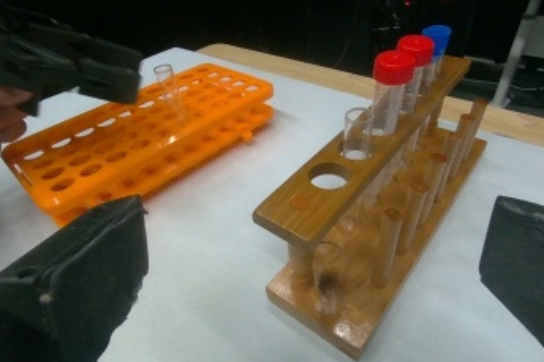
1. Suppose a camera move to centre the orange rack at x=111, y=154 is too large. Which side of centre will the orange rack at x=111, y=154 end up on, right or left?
right
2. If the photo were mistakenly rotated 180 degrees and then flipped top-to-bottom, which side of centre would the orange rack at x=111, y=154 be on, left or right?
right
